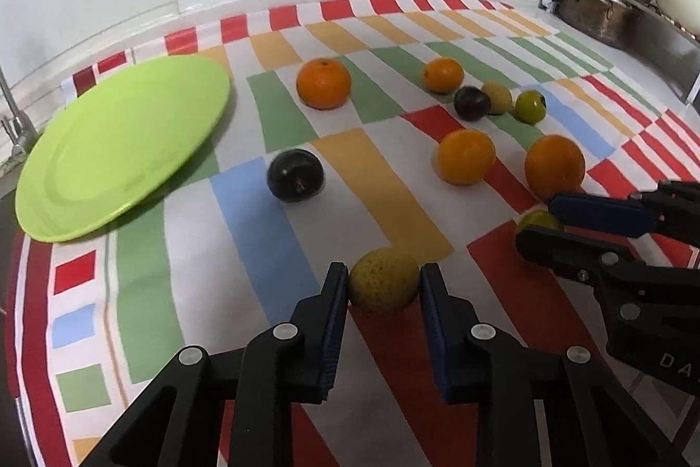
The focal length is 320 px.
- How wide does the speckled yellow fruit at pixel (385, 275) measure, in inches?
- 1.0 inches
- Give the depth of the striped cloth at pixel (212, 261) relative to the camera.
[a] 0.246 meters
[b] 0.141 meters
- [b]
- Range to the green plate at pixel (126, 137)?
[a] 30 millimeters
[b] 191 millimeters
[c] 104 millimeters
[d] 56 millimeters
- [b]
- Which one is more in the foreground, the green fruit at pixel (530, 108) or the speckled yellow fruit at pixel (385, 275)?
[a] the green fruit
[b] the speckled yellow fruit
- [b]
